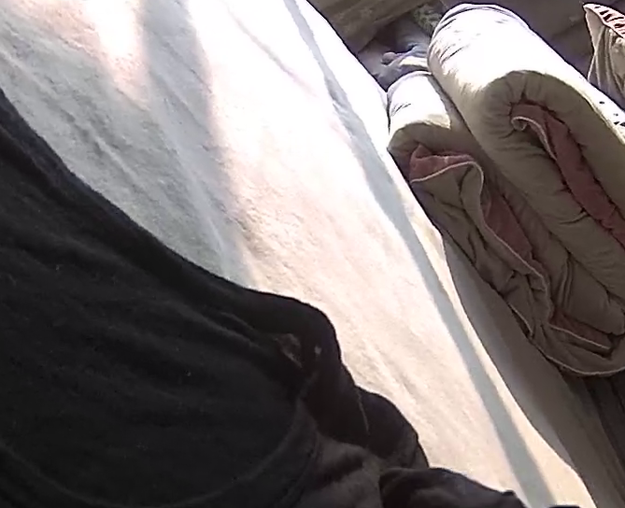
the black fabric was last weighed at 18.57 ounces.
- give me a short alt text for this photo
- dark fabric lying on a sunlit pale sheet beside some rolled-up bedding.
- Does point <530, 364> fall at a range of less than 20 inches from the camera?
- no
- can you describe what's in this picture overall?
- a piece of black fabric, probably a garment, is spread over a pale surface that looks like a bed, with sunlight and shadows falling across it. at the upper right there's thick, pale bedding with a pinkish inner side, rolled or folded up.
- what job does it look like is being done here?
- it looks like laundry or clothes handling, maybe folding a dark garment on a bed, though the still photo doesn't show for sure.
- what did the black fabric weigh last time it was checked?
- it weighed 18.57 ounces.
